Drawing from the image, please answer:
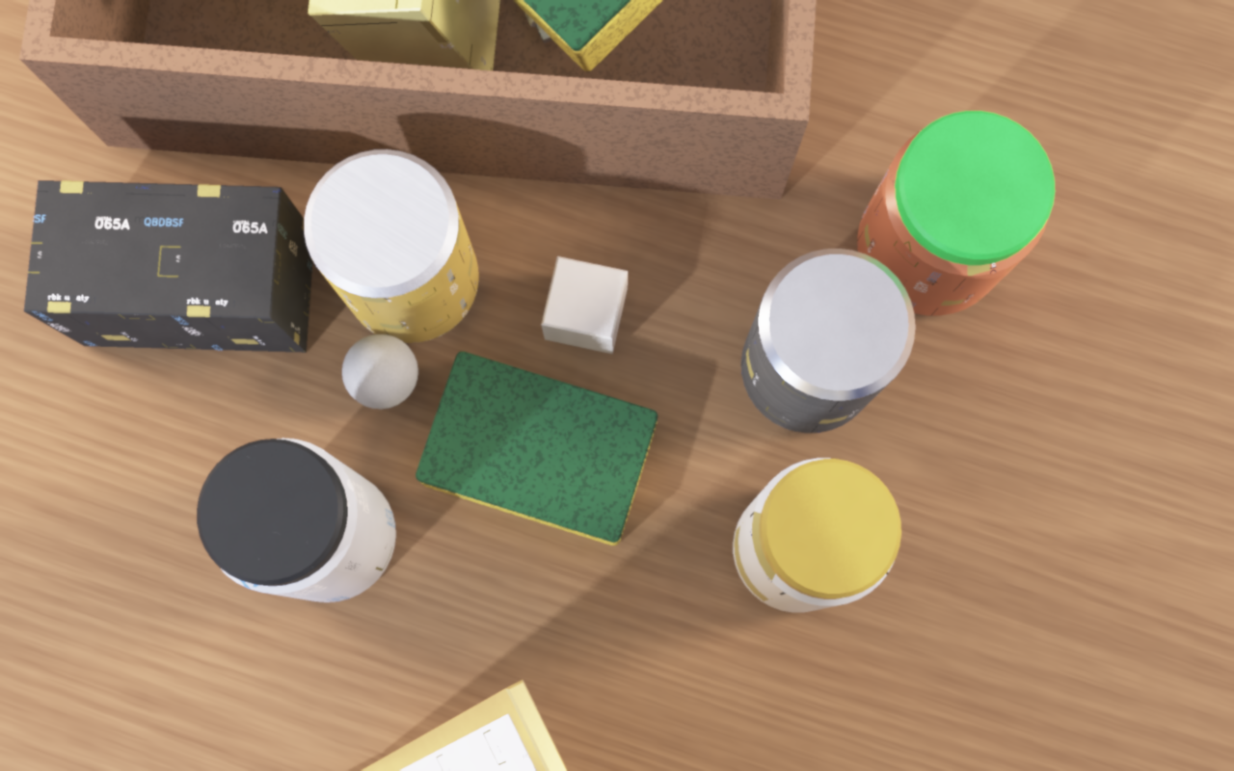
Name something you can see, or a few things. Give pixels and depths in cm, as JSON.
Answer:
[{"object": "can", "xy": [826, 339], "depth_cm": 66.9}]

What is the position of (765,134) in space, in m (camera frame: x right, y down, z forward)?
(0.073, -0.124, 0.701)

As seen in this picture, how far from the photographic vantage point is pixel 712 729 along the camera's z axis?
0.743 m

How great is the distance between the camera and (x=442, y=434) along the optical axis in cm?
74.5

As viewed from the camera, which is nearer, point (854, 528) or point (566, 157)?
point (854, 528)

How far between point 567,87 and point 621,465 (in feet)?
0.641

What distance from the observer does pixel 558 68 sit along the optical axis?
0.808 meters

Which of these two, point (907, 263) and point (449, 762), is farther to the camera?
point (907, 263)

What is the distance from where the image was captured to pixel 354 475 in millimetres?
678

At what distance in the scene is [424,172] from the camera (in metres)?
0.684

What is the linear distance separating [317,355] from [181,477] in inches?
3.85

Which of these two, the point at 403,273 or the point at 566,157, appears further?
the point at 566,157

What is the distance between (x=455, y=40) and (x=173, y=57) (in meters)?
0.142

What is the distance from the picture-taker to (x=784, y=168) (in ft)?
2.447

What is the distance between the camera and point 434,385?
777mm

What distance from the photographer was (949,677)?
2.454ft

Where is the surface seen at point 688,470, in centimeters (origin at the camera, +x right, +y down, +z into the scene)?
(3.9, 4.6, 76.8)

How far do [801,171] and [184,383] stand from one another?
36.1cm
